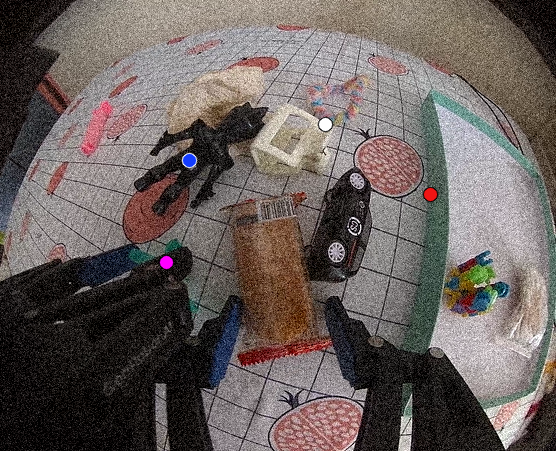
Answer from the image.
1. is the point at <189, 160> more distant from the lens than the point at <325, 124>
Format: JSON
{"value": false}
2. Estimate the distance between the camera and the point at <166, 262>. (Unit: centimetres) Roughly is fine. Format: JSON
{"value_cm": 10}
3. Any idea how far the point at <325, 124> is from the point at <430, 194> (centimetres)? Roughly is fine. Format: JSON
{"value_cm": 11}
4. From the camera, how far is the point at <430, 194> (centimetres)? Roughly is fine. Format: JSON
{"value_cm": 14}
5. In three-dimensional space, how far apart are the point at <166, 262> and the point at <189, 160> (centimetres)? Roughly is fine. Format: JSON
{"value_cm": 7}
